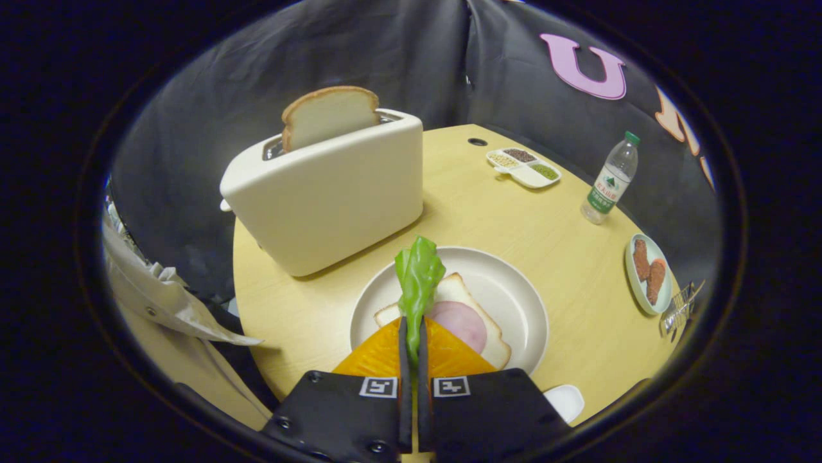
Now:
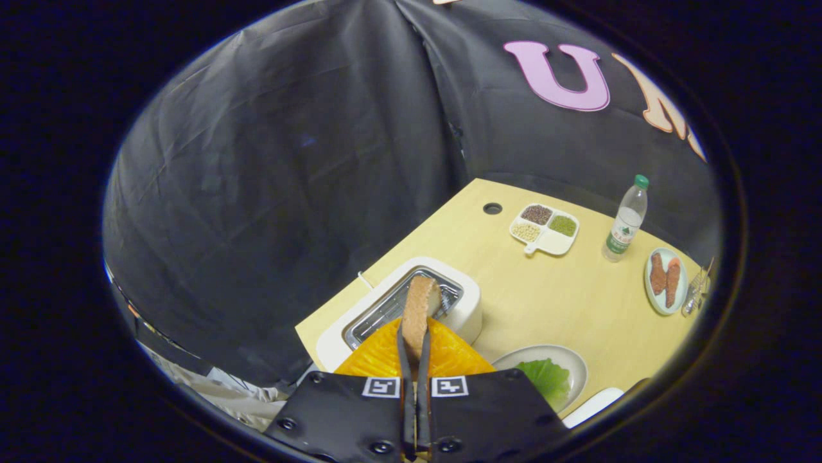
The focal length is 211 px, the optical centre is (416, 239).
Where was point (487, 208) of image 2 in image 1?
[472, 141]
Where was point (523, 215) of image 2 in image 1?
[505, 150]
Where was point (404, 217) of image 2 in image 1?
hidden
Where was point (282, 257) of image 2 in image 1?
hidden
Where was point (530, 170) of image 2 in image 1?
[529, 130]
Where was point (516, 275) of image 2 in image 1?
[478, 188]
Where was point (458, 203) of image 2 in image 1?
[447, 132]
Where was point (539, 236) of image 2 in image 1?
[515, 167]
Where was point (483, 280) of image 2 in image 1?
[443, 179]
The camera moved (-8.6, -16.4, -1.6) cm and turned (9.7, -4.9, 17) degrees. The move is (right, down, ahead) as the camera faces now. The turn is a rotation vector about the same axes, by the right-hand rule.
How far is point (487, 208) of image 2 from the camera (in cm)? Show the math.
Match in image 1: (472, 141)
Lens distortion: too large to triangulate
Depth: about 58.6 cm
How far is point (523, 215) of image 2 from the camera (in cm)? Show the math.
Match in image 1: (505, 150)
Lens distortion: too large to triangulate
Depth: about 49.8 cm
